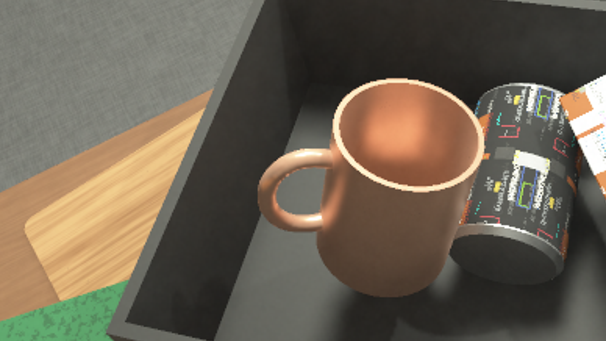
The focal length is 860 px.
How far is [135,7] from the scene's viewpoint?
1679 millimetres

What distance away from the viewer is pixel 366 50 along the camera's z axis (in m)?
0.607

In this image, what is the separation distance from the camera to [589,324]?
52.1cm

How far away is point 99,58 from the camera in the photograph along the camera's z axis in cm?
162.7

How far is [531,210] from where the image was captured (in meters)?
0.491

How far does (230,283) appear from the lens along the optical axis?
0.580 m

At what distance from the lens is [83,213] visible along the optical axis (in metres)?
0.648

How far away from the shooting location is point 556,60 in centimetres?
55.0
